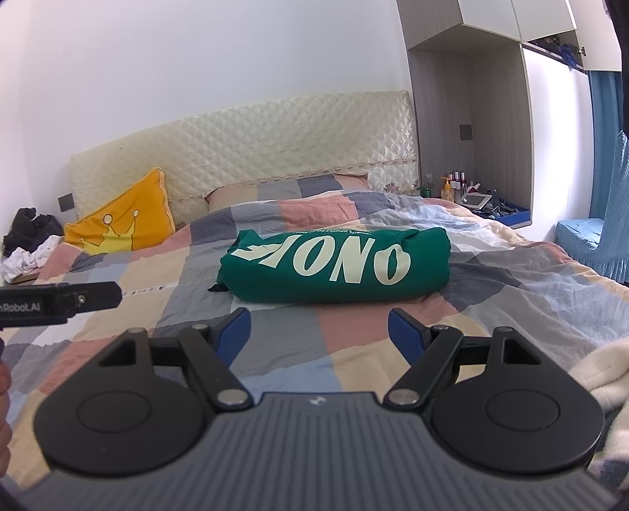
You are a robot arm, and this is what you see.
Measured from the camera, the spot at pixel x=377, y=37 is 1.206 meters away.
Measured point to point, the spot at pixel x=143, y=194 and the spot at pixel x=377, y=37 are 1.377 meters apart.
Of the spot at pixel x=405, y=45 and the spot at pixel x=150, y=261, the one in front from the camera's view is the spot at pixel x=150, y=261.
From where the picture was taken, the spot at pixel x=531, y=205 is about 1.100 meters away.
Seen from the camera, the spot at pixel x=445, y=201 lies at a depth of 1.067 meters.
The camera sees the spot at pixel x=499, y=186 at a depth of 1.314 meters.
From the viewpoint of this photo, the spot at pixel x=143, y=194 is 1.089 meters away.
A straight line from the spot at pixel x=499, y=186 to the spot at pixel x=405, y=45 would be 0.904 meters long.
